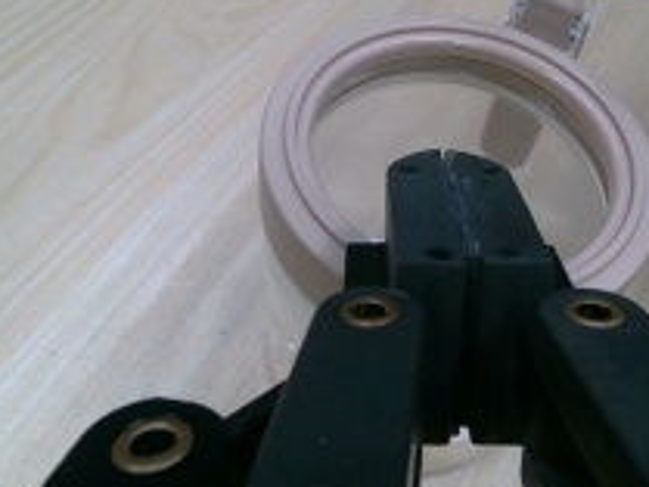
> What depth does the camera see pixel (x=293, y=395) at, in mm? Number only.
64
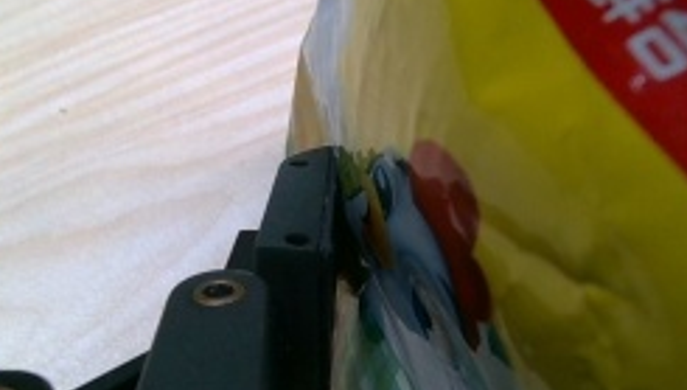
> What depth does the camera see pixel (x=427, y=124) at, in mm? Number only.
67
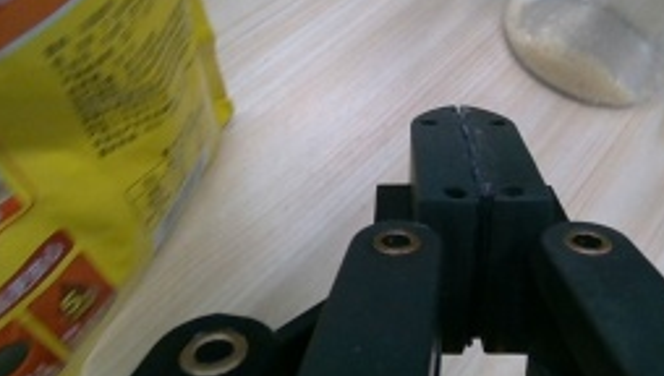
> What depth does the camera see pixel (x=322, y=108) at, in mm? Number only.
218
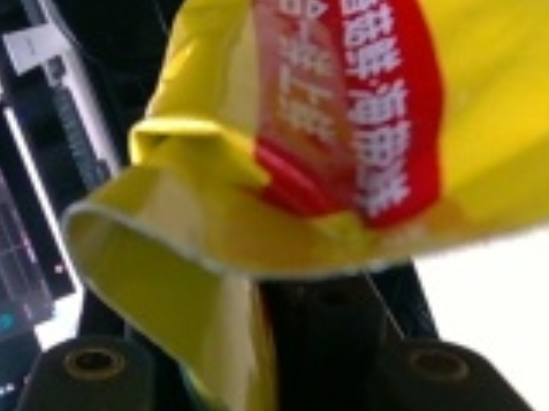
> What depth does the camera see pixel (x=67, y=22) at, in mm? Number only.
1199
